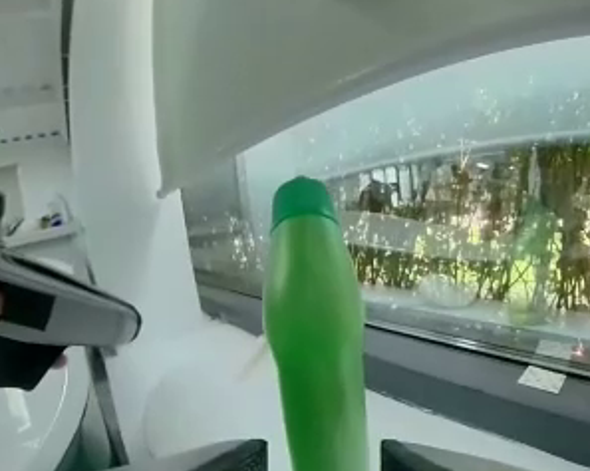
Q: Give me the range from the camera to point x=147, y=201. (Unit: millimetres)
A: 619 mm
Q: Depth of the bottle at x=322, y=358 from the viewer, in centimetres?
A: 9.4 cm
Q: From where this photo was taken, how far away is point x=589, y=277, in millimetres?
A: 227 mm
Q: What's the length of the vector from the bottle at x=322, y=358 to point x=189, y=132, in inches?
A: 17.4 in
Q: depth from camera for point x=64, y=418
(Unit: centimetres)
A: 18.8 cm
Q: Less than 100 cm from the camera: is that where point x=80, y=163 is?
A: yes
